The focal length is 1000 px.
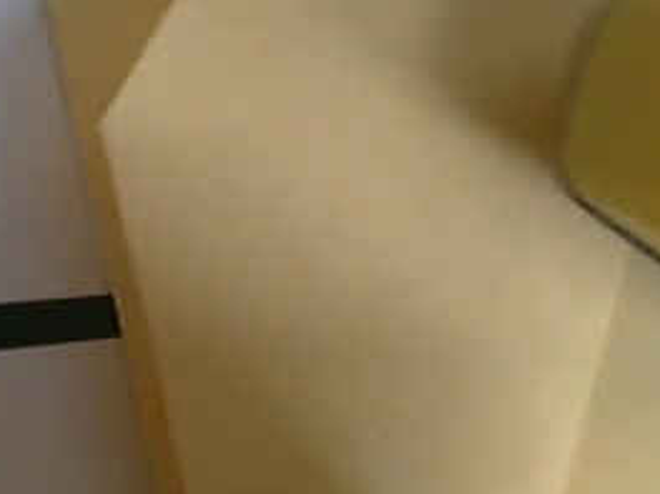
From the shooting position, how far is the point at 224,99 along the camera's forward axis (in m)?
0.086

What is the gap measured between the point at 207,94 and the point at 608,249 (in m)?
0.044

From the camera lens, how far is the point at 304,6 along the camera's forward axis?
0.285 ft

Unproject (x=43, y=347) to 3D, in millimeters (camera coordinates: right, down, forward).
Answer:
(-25, 9, 85)

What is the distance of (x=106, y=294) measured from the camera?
8.8 cm

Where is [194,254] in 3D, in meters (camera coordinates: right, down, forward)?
(-0.012, 0.001, 0.088)

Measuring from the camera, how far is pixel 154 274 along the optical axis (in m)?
0.087

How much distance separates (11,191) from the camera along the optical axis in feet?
0.271

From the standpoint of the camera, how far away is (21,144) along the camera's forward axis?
83mm

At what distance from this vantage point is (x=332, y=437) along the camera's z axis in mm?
96

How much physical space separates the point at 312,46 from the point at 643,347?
0.157 ft

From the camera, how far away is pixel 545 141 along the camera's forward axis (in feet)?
0.316

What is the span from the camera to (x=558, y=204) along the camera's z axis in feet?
0.324

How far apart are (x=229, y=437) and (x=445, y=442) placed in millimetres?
23

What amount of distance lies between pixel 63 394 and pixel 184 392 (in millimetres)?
11

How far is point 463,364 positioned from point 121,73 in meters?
0.043

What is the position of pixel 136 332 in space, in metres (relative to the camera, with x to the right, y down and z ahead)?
(-0.018, 0.008, 0.090)

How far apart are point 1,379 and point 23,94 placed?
24 millimetres
